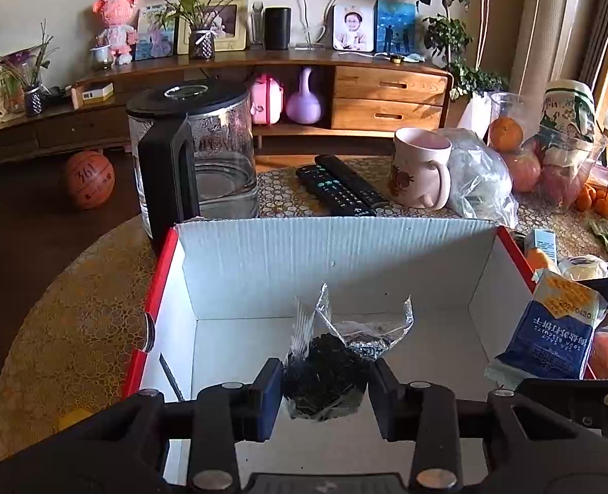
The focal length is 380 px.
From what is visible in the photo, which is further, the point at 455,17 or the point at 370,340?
the point at 455,17

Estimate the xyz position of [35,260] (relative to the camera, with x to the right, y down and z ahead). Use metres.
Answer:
(-1.020, 0.030, 1.190)

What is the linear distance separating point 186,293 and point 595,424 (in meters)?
0.30

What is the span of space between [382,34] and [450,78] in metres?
0.43

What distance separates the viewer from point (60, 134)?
1.48m

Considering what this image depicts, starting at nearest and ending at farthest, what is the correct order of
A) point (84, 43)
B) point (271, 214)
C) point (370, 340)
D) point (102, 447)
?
point (102, 447), point (370, 340), point (271, 214), point (84, 43)

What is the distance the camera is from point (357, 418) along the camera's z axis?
10.74 inches

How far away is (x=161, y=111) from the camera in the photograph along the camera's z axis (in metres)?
0.31

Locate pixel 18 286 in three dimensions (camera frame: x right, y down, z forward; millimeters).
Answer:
(-1030, 119, 1086)

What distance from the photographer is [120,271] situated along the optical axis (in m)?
0.41

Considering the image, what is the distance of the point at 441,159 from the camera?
0.47m

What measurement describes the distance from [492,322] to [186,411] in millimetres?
299

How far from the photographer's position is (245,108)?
37.0 cm

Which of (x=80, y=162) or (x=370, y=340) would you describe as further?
(x=80, y=162)

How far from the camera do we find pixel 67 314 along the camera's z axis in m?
0.35

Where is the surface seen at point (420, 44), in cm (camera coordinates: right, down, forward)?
(55.6, -101.4, 163.4)

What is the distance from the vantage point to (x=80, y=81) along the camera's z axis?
1.38 metres

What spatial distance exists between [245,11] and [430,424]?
189.1 centimetres

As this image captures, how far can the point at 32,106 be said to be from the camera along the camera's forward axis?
142.5 centimetres

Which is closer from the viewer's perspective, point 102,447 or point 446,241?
point 102,447

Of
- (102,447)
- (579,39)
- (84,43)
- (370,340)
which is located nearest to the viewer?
(102,447)

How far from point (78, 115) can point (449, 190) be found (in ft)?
5.36
